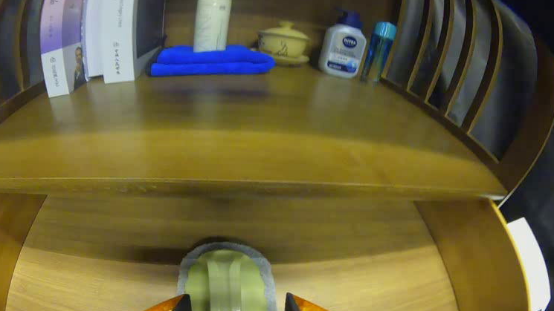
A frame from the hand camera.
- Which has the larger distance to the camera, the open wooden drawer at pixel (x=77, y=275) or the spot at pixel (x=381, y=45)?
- the spot at pixel (x=381, y=45)
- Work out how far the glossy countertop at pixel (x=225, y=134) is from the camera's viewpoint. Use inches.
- 5.5 inches
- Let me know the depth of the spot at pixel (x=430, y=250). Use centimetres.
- 23.4 centimetres
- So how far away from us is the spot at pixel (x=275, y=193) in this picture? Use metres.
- 0.113 metres
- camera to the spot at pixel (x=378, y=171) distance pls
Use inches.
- 5.4 inches
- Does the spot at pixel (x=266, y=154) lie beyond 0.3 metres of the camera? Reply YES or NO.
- NO
